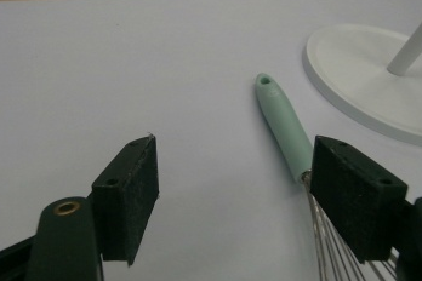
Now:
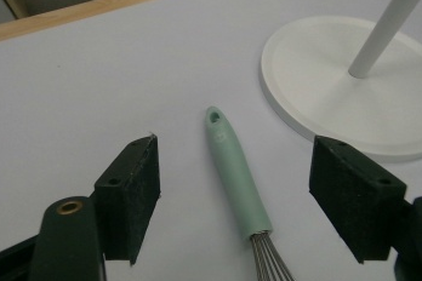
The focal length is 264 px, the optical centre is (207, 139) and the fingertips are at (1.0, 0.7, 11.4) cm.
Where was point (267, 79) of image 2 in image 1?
[313, 63]
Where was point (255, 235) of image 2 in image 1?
[306, 173]
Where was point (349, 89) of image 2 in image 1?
[388, 82]
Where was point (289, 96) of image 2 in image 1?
[332, 78]
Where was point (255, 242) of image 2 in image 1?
[307, 180]
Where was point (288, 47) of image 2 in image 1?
[330, 43]
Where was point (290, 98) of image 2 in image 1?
[334, 80]
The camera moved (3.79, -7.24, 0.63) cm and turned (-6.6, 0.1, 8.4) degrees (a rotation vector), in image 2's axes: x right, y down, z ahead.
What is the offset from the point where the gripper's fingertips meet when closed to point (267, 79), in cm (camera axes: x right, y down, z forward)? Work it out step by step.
Same point in image 1: (313, 63)
Lens distortion: small
Corrected for the turn = (313, 63) rotated by (6.6, -0.1, -8.4) degrees = (302, 13)
Disparity in y = 13 − 79 = -66 px
Pixels from centre = 13 − 139 = -126 px
Depth = (focal length × move down − pixels from centre × move ahead) ÷ disparity = (264 × (-7.24) − (-126) × 0.63) ÷ (-66) = (-1911.36 − (-79.38)) ÷ (-66) = -1831.98 ÷ (-66) = 27.8 cm
Right of the camera = (x − centre x) × depth ÷ focal length = (267 − 207) × 27.8 ÷ 264 = 6.3 cm
Down from the camera = (y − centre y) × depth ÷ focal length = (79 − 139) × 27.8 ÷ 264 = -6.3 cm
From the fingertips = (right, down, depth) − fingertips = (6.3, -6.3, 27.8) − (1.0, 0.7, 11.4) = (5.3, -7.0, 16.4) cm
Between the fingers? no
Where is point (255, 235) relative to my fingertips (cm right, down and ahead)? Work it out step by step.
Same point in image 1: (306, 173)
Lens distortion: small
Corrected for the turn = (306, 173) rotated by (6.6, -0.1, -8.4) degrees = (307, 128)
Disparity in y = 128 − 235 = -107 px
Pixels from centre = 128 − 139 = -11 px
Depth = (focal length × move down − pixels from centre × move ahead) ÷ disparity = (264 × (-7.24) − (-11) × 0.63) ÷ (-107) = (-1911.36 − (-6.93)) ÷ (-107) = -1904.43 ÷ (-107) = 17.8 cm
Right of the camera = (x − centre x) × depth ÷ focal length = (255 − 207) × 17.8 ÷ 264 = 3.2 cm
Down from the camera = (y − centre y) × depth ÷ focal length = (235 − 139) × 17.8 ÷ 264 = 6.5 cm
From the fingertips = (right, down, depth) − fingertips = (3.2, 6.5, 17.8) − (1.0, 0.7, 11.4) = (2.2, 5.8, 6.4) cm
Between the fingers? no
